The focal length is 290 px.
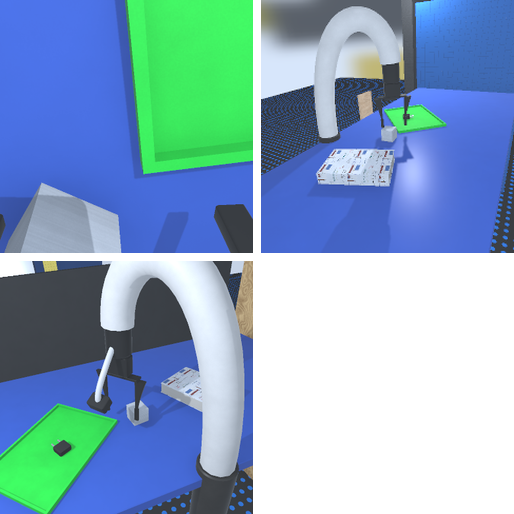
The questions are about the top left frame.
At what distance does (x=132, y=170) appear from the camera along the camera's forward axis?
0.146m

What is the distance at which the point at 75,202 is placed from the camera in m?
0.146

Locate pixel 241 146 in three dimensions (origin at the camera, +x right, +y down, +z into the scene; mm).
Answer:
(53, 9, 137)

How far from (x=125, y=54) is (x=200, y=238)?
11.5 cm

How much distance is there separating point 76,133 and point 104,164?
22 mm

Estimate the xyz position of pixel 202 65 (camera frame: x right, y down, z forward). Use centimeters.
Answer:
(3.2, -2.5, 12.3)

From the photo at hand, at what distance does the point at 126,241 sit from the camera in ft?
0.547

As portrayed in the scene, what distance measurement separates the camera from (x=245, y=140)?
14.0 centimetres

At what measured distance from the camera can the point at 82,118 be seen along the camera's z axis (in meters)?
0.131

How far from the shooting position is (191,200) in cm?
15.7

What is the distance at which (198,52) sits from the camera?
12.0cm

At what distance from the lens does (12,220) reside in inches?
6.04

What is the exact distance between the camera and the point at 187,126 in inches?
5.29

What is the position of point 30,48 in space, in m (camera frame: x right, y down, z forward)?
(-0.040, -0.032, 0.116)
